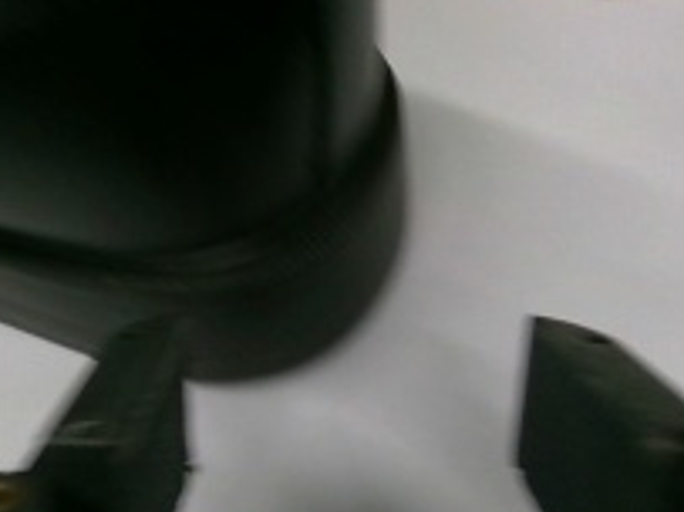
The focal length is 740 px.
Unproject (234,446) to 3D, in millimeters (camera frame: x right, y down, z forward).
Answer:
(-21, 37, 138)

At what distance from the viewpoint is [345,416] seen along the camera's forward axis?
0.462 ft

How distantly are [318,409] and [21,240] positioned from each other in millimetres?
64

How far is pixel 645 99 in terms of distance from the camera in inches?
7.39

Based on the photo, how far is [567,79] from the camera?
193mm

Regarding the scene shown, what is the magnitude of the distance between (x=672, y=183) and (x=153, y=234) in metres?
0.118

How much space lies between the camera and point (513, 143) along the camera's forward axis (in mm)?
181

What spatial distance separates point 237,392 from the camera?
14.5cm

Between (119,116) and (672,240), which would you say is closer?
(119,116)

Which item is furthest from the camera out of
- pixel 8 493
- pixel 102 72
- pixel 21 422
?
pixel 21 422

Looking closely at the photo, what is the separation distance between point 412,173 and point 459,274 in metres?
0.031

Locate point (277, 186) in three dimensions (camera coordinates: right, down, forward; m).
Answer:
(-0.011, -0.011, 0.119)

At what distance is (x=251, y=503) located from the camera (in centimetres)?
13.1

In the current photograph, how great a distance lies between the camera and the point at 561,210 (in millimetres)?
169

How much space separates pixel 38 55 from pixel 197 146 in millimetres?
25

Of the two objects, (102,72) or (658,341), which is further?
(658,341)

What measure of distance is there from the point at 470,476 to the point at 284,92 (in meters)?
0.076

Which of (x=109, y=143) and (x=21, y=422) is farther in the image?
(x=21, y=422)

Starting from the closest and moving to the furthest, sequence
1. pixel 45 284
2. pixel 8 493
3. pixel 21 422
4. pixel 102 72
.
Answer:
pixel 8 493 < pixel 102 72 < pixel 45 284 < pixel 21 422

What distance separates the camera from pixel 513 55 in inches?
7.86

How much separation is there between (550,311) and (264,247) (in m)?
0.064

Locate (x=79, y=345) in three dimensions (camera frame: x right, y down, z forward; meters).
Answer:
(-0.055, 0.019, 0.149)

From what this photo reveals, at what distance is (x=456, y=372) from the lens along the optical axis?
14.6 cm
